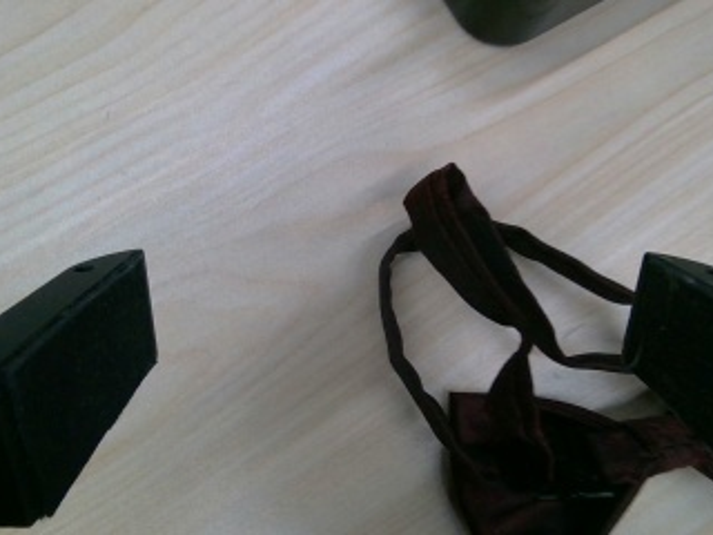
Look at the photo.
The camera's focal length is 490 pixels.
Operator: Let me know the depth of the point at (272, 362).
Options: 95 millimetres | 153 millimetres | 37 millimetres | 59 millimetres
Robot: 153 millimetres
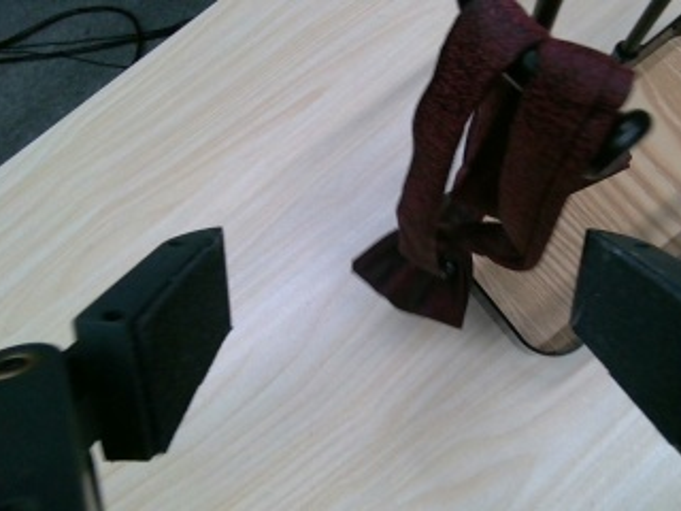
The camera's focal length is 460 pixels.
Operator: Let me know the depth of the point at (77, 56).
Options: 1202 millimetres | 764 millimetres | 486 millimetres | 1890 millimetres
Robot: 1202 millimetres
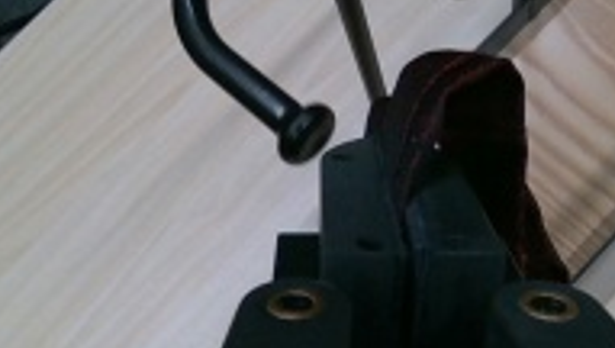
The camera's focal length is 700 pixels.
Operator: Let me know the depth of the point at (378, 30).
Options: 111 millimetres | 652 millimetres | 200 millimetres | 361 millimetres
Robot: 361 millimetres
